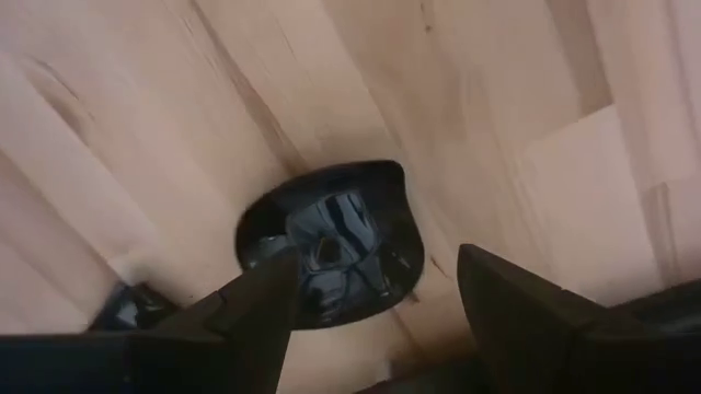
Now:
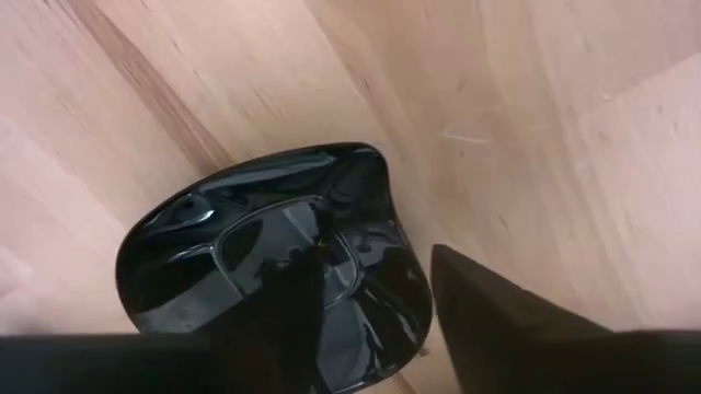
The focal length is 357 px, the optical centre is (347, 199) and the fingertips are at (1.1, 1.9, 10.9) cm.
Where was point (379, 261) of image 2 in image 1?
[393, 230]
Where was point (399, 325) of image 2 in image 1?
[402, 266]
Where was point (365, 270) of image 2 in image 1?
[384, 236]
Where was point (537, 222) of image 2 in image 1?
[491, 215]
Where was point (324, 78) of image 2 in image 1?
[366, 118]
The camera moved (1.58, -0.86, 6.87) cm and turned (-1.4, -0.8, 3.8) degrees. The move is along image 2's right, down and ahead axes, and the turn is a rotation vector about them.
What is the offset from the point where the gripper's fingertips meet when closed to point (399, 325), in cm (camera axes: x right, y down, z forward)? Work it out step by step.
In image 1: (402, 266)
Lens distortion: small
Corrected for the turn = (402, 266) rotated by (1.4, 0.8, -3.8) degrees = (411, 253)
Disparity in y = 253 - 325 = -72 px
Pixels from centre = 253 - 199 = 54 px
Depth = (focal length * move down - pixels from centre * move ahead) / disparity = (357 * (-0.86) - 54 * 6.87) / (-72) = (-307.02 - 370.98) / (-72) = -678 / (-72) = 9.4 cm
Right of the camera = (x - centre x) * depth / focal length = (399 - 347) * 9.4 / 357 = 1.4 cm
Down from the camera = (y - centre y) * depth / focal length = (325 - 199) * 9.4 / 357 = 3.3 cm
Offset = (right, down, depth) - fingertips = (1.4, 3.3, 9.4) - (1.1, 1.9, 10.9) = (0.3, 1.4, -1.5) cm
If I closed now, would that point be between the fingertips? yes
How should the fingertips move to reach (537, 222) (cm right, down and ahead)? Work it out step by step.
In image 1: (491, 215)
Lens distortion: small
Corrected for the turn = (491, 215) rotated by (1.4, 0.8, -3.8) degrees = (497, 197)
Disparity in x = 497 - 537 = -40 px
Pixels from centre = 497 - 347 = 150 px
Depth = (focal length * move right - pixels from centre * move ahead) / disparity = (357 * 1.58 - 150 * 6.87) / (-40) = (564.06 - 1030.5) / (-40) = -466.44 / (-40) = 11.7 cm
Right of the camera = (x - centre x) * depth / focal length = (537 - 347) * 11.7 / 357 = 6.2 cm
Down from the camera = (y - centre y) * depth / focal length = (222 - 199) * 11.7 / 357 = 0.8 cm
Offset = (right, down, depth) - fingertips = (6.2, 0.8, 11.7) - (1.1, 1.9, 10.9) = (5.1, -1.1, 0.8) cm
If I closed now, would that point be between the fingertips? no
